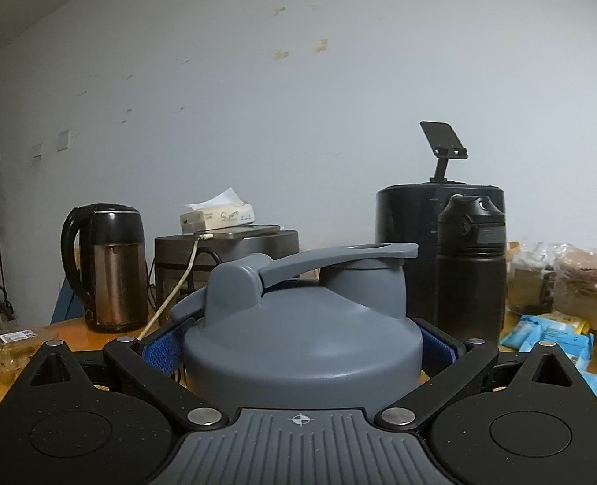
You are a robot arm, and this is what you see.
The point at column 505, row 404 and the point at column 162, row 110 differ in depth, and the closer of them is the point at column 505, row 404.
Taking depth into account, the point at column 130, row 104 and the point at column 72, row 370 are 1.381 meters apart.
Between the point at column 68, row 469 and the point at column 130, row 104, the greater distance from the camera belongs to the point at column 130, row 104.
